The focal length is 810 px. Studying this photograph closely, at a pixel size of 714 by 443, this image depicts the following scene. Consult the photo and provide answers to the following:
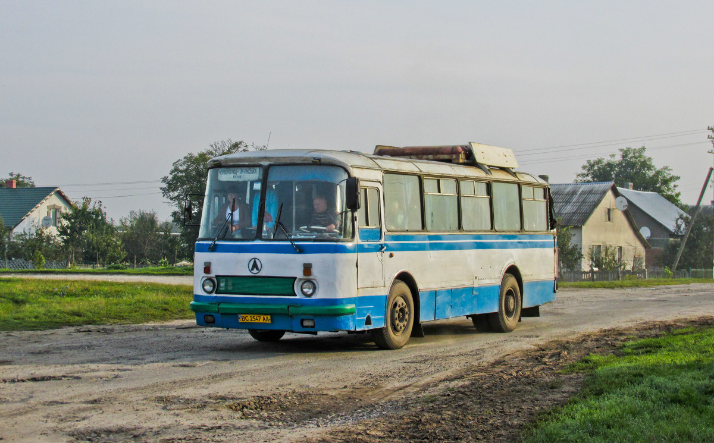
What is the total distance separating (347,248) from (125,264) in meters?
54.8

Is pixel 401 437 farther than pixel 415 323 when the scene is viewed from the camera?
No

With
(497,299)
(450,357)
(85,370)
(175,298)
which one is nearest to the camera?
(85,370)

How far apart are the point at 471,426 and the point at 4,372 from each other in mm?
5613

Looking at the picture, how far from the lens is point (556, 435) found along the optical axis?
20.8 ft

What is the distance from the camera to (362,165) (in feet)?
39.3

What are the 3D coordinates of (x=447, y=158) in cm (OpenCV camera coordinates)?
(175, -122, 1570)

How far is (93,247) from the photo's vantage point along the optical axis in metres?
58.6

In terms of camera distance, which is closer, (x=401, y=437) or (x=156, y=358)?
(x=401, y=437)

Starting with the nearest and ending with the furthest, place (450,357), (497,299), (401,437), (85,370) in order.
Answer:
(401,437)
(85,370)
(450,357)
(497,299)

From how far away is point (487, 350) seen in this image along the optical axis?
12492 mm

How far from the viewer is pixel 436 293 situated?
13602mm

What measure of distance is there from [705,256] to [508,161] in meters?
51.0

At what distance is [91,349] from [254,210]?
3.17 meters

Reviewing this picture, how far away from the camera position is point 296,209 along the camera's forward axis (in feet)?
37.4

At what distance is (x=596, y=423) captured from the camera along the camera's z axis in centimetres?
675

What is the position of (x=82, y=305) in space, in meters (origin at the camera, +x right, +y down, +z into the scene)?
(-6.05, 1.86, 17.91)

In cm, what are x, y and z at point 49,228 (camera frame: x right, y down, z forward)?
(-2782, 65, 7338)

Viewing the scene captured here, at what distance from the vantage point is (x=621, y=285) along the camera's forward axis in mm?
37844

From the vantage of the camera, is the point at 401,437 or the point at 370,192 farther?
the point at 370,192

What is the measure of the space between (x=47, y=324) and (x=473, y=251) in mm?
8078

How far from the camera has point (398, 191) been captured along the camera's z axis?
1286 centimetres

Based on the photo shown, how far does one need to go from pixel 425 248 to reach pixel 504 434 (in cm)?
678
